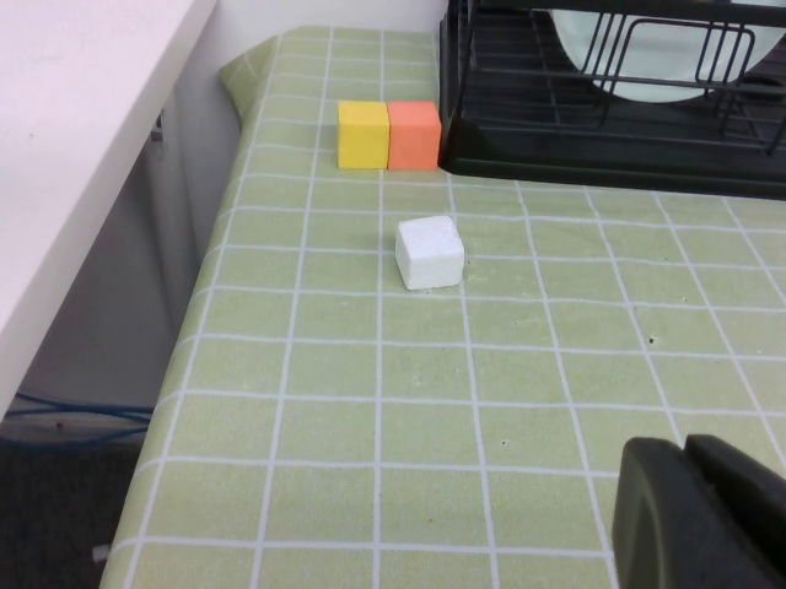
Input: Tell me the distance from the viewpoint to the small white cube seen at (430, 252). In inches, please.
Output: Close to 17.2 in.
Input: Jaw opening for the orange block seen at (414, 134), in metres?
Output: 0.037 m, roughly.
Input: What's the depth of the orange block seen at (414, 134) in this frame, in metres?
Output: 0.535 m from the camera.
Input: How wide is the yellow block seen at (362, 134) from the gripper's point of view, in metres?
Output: Probably around 0.037 m.
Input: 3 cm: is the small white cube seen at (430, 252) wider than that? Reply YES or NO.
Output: YES
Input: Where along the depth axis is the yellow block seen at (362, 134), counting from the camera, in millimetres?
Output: The depth is 532 mm.
